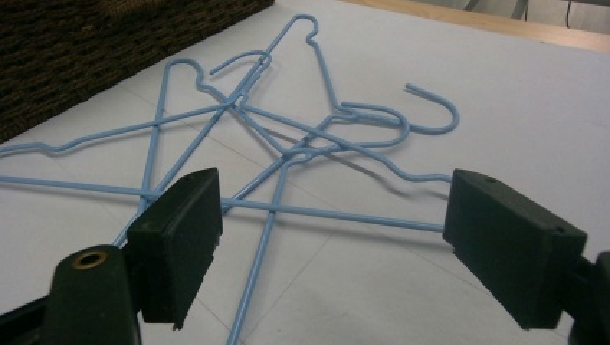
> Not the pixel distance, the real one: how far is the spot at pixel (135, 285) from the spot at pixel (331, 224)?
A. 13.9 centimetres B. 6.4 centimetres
A
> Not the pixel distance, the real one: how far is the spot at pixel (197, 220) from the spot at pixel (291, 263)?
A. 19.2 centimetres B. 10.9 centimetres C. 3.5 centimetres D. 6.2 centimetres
B
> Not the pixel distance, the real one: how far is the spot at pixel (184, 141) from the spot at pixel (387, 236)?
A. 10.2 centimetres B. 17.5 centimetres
B
